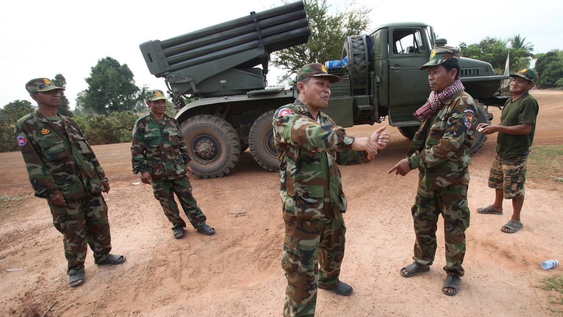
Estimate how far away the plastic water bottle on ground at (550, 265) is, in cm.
259.4
